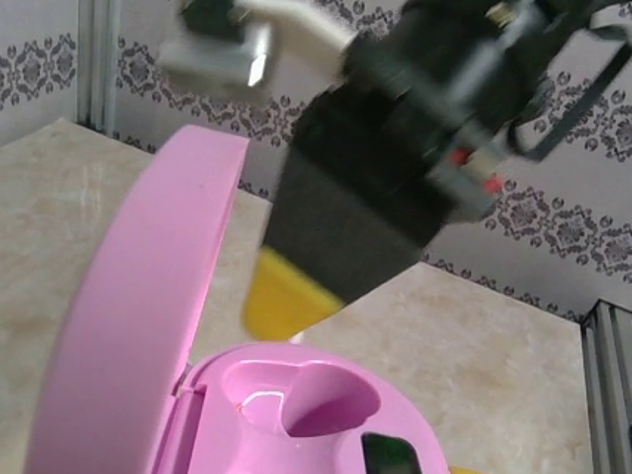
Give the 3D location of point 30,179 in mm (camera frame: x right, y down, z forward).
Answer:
(-316, -63, 643)

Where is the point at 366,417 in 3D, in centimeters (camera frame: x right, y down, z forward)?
(0.8, 2.8, 9.0)

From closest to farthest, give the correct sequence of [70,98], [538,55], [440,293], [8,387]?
[538,55] < [8,387] < [440,293] < [70,98]

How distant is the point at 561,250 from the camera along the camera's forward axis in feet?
2.369

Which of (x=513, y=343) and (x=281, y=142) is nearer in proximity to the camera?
(x=513, y=343)

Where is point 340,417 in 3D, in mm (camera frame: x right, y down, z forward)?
(4, 30, 94)

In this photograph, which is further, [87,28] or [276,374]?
[87,28]

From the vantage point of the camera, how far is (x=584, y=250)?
2.340 feet

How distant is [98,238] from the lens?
0.586 meters

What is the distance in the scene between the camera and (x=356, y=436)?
8.0cm

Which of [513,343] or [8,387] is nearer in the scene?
[8,387]

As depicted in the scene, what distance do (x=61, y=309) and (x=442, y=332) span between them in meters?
0.367

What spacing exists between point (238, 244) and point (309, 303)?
45.1cm

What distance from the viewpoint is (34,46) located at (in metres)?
0.706

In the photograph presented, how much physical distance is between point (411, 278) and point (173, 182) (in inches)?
24.42

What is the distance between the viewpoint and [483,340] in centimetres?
60.5

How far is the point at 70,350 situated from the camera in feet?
0.170

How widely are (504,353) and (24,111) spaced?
633 millimetres

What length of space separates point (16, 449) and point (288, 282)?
28.6cm

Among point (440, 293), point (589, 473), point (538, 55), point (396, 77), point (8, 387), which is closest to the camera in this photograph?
point (396, 77)

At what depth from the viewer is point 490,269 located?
76.3 cm

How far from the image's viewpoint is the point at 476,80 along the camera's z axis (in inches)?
8.00

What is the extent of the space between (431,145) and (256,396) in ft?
0.367
